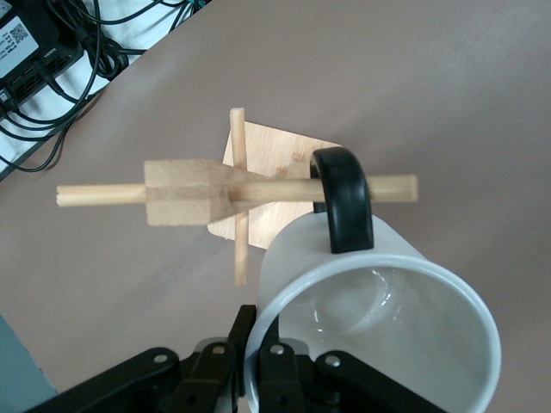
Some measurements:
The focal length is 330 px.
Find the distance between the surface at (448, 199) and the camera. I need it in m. 0.440 m
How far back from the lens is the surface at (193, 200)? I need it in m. 0.125 m
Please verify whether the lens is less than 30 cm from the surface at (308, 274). yes
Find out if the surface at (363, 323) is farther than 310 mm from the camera no
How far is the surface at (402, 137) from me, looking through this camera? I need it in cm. 44.1 cm
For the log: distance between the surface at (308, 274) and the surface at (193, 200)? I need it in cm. 5.0 cm
